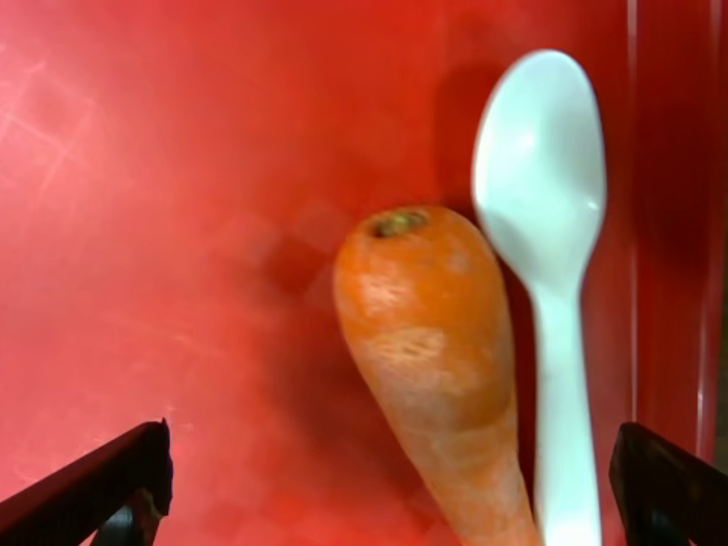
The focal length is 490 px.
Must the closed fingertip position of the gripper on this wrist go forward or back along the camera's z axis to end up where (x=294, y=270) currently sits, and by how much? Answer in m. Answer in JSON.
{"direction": "forward", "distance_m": 0.030}

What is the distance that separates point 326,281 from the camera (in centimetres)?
12.6

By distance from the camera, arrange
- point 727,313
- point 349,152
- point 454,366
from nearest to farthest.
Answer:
1. point 454,366
2. point 349,152
3. point 727,313

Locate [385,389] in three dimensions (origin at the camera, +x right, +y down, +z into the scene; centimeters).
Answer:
(0.5, 2.4, 10.3)

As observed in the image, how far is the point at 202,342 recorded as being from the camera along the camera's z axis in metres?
0.13

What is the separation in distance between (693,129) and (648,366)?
0.07 meters

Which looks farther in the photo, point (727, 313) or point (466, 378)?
point (727, 313)

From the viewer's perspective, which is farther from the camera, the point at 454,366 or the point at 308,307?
the point at 308,307

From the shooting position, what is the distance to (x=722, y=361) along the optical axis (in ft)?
0.47

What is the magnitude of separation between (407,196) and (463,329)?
0.04m

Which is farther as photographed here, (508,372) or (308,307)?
(308,307)

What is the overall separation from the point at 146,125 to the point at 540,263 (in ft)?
0.32

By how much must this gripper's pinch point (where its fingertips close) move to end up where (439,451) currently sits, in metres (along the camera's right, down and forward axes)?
(0.012, 0.006, 0.014)

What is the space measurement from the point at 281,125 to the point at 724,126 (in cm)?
10.6

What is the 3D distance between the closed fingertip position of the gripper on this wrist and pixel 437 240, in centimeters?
4.1

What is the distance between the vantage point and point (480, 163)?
0.364 feet

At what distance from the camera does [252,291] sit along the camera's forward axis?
0.12 m

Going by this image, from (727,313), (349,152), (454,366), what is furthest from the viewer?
(727,313)

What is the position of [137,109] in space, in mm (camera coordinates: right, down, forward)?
(-50, -36, 112)

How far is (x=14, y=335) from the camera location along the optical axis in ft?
0.41

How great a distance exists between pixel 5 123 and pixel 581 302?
0.14 metres

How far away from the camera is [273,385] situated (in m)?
0.13

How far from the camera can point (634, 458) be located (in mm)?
84

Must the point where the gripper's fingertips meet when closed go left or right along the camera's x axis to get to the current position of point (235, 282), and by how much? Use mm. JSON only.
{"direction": "left", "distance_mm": 37}

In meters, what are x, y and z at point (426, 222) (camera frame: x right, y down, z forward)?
(0.013, -0.010, 0.099)

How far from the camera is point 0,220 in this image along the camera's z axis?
0.382 feet

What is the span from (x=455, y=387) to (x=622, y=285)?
0.07 m
